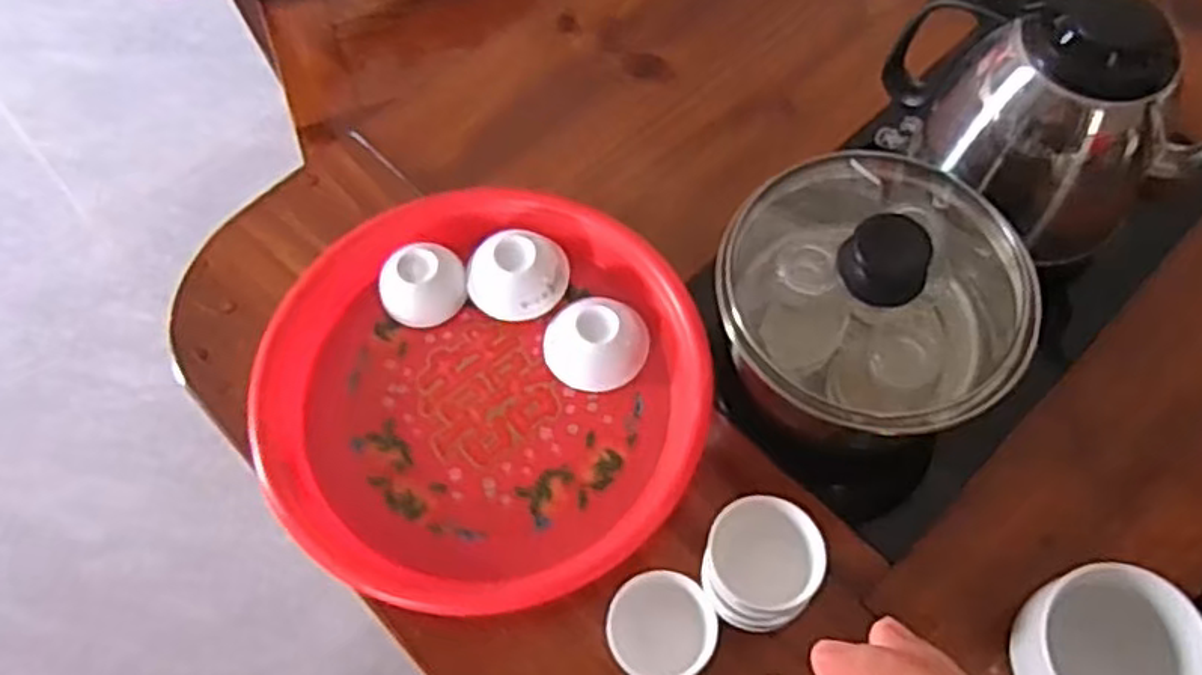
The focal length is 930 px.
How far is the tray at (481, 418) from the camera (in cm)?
54.0
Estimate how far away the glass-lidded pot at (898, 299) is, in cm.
50.7
